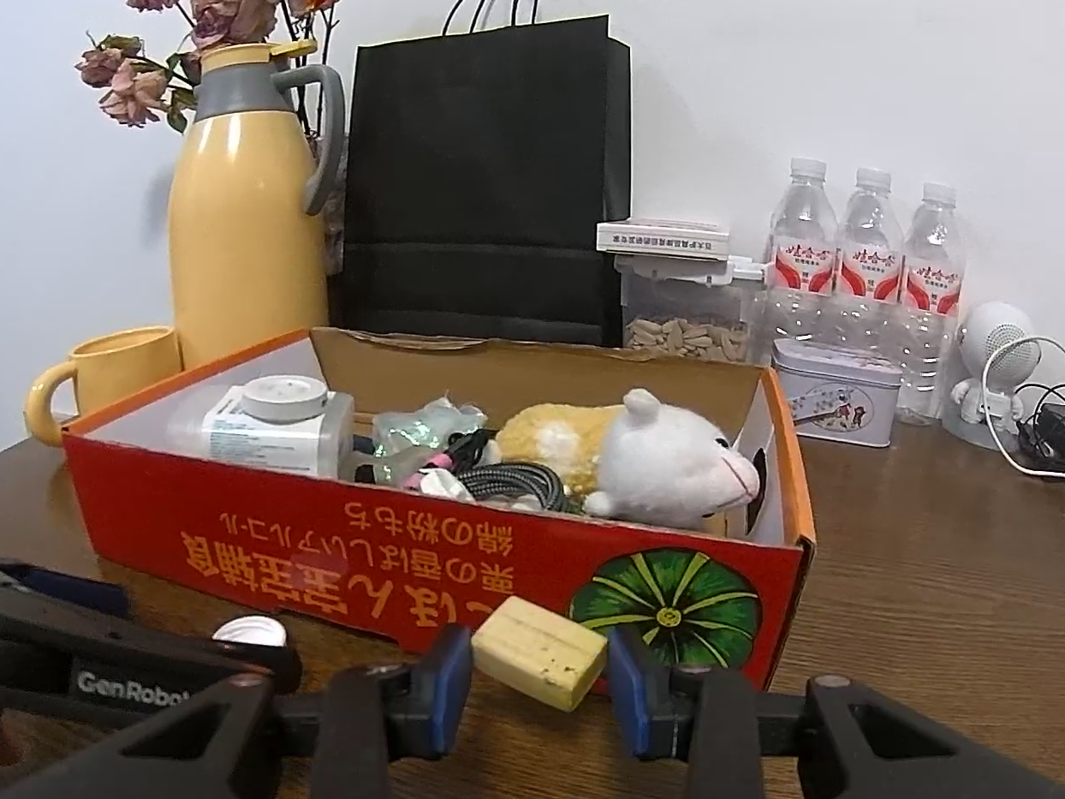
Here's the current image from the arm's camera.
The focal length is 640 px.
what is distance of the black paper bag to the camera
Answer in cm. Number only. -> 48.4
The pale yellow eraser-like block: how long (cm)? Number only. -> 3.0
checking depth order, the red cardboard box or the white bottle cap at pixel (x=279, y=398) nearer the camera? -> red cardboard box
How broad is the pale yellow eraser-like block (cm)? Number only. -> 2.1
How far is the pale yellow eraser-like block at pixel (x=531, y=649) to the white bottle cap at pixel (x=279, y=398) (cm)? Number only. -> 18.0
